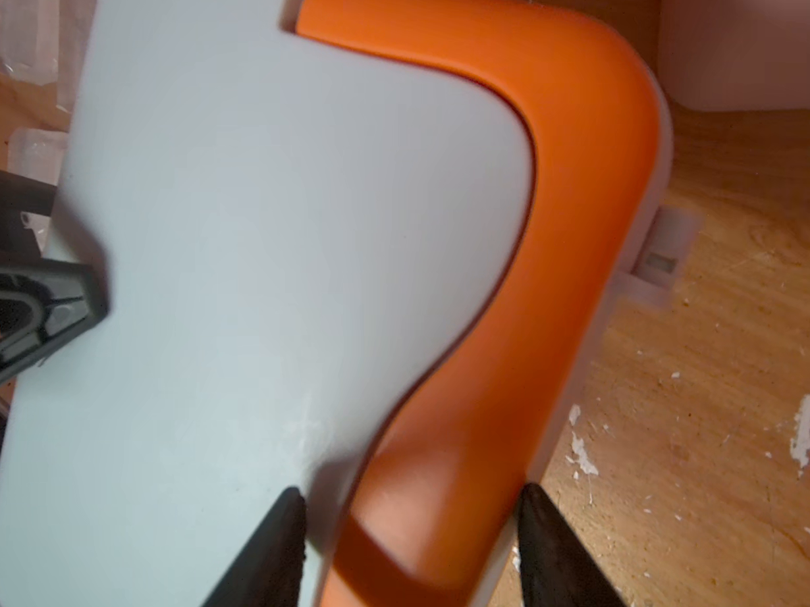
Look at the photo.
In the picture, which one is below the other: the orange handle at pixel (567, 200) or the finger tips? the finger tips
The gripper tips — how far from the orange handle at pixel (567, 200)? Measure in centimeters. 6.8
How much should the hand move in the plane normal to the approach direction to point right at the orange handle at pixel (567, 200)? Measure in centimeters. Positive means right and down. 2.6, -6.2
